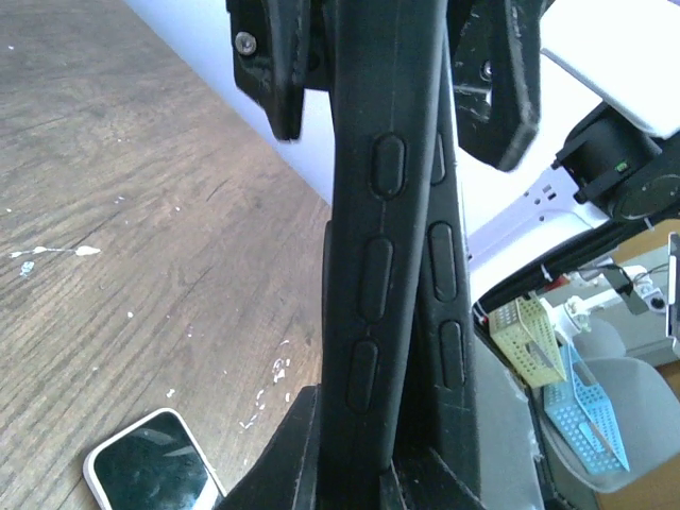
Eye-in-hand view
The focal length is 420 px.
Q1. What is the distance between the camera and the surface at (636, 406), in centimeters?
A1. 112.9 centimeters

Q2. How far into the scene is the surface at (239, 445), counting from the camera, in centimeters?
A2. 37.5 centimeters

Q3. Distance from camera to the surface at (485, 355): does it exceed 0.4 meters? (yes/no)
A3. yes

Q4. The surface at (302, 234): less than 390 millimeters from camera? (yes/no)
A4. no

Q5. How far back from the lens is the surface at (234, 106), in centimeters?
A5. 74.7 centimeters

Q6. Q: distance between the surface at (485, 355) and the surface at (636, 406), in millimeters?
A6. 580 millimeters

